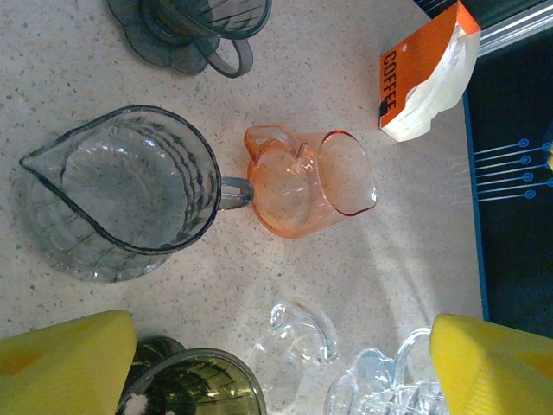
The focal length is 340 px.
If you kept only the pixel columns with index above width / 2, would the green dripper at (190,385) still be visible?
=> No
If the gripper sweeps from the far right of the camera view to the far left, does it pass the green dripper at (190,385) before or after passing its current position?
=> After
